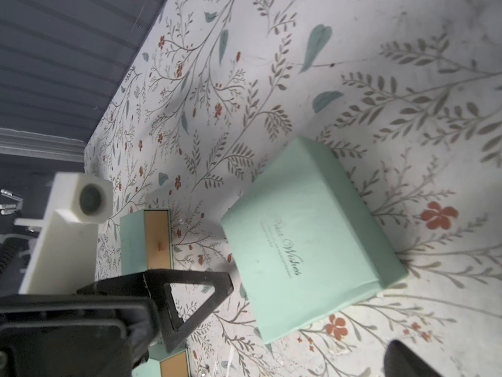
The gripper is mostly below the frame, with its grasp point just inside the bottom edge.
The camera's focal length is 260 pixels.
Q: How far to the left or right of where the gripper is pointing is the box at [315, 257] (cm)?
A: right: 3.0
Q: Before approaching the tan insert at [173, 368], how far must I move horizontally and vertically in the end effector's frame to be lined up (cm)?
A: left: 10.2; down: 19.8
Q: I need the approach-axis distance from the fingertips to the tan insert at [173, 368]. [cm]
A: 12.5
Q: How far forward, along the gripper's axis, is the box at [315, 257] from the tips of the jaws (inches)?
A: 2.2
